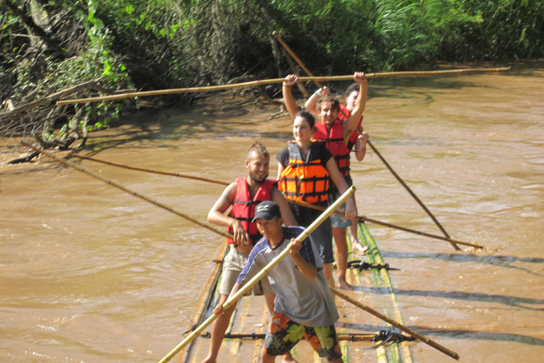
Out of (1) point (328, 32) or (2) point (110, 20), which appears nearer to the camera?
(2) point (110, 20)

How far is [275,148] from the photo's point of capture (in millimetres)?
17266

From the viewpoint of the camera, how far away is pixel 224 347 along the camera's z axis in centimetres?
659

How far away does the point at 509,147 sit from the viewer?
1602 cm

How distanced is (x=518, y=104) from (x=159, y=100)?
7371 millimetres

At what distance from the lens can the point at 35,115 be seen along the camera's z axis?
1725 cm

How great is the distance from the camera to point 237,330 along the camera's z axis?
273 inches

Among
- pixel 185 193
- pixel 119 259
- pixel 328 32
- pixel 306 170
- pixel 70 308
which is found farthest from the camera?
pixel 328 32

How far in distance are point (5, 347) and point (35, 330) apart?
0.41 meters

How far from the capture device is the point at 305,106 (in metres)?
8.03

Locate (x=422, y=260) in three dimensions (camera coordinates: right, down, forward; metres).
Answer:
(1.29, 0.68, 9.23)

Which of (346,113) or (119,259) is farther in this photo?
(119,259)

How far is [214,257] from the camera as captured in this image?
9.63 metres

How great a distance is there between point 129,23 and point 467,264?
511 inches

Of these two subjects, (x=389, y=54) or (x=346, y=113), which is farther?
(x=389, y=54)

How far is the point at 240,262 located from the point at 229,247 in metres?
2.96

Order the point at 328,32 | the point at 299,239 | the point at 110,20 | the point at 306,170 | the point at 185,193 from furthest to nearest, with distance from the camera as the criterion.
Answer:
the point at 328,32, the point at 110,20, the point at 185,193, the point at 306,170, the point at 299,239

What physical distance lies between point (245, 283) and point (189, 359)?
1.26m

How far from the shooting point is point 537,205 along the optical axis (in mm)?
11445

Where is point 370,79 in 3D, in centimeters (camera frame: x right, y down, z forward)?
(245, -252, 2659)

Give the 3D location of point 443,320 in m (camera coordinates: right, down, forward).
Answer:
(1.15, 0.94, 7.23)

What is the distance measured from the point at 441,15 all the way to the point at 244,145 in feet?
40.4

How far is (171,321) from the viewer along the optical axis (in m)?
7.90
